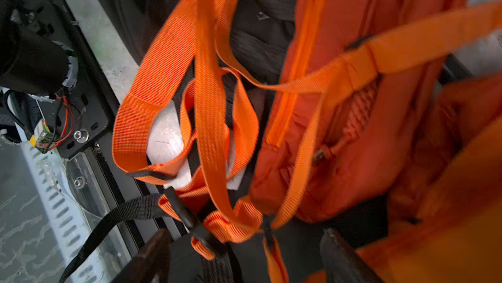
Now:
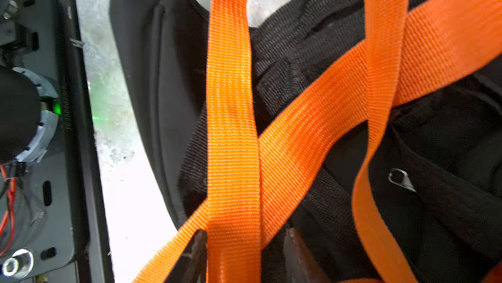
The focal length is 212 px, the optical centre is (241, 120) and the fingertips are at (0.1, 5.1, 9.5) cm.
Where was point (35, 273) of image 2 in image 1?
[91, 139]
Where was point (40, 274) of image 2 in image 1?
[94, 140]
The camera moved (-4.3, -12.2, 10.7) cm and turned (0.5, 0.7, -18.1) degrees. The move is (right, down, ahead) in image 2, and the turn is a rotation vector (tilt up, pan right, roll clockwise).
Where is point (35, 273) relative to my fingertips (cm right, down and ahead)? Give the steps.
In image 1: (91, 139)
Lens distortion: small
Corrected for the turn = (91, 139) rotated by (-0.5, -0.7, 18.1) degrees = (88, 93)
Disparity in y = 93 - 273 = -180 px
Pixels from centre = 93 - 120 = -27 px
Depth = (focal length * move down - pixels from centre * move ahead) / disparity = (212 * (-12.2) - (-27) * 10.7) / (-180) = (-2586.4 - (-288.9)) / (-180) = -2297.5 / (-180) = 12.8 cm
Right of the camera: about -12.4 cm
Down from the camera: about 8.6 cm
Offset = (right, down, depth) - fingertips = (-12.4, 8.6, 12.8) - (0.1, 5.1, 9.5) = (-12.5, 3.5, 3.3) cm
Would the fingertips close on that exact spot? no
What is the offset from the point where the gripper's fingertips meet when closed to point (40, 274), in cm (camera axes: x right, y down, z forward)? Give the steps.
In image 1: (94, 140)
Lens distortion: small
Corrected for the turn = (94, 140) rotated by (-0.5, -0.7, 18.1) degrees = (91, 95)
Disparity in y = 95 - 274 = -179 px
Pixels from centre = 95 - 120 = -25 px
Depth = (focal length * move down - pixels from centre * move ahead) / disparity = (212 * (-12.2) - (-25) * 10.7) / (-179) = (-2586.4 - (-267.5)) / (-179) = -2318.9 / (-179) = 13.0 cm
Right of the camera: about -12.4 cm
Down from the camera: about 8.8 cm
Offset = (right, down, depth) - fingertips = (-12.4, 8.8, 13.0) - (0.1, 5.1, 9.5) = (-12.5, 3.7, 3.5) cm
Would the fingertips close on that exact spot? no
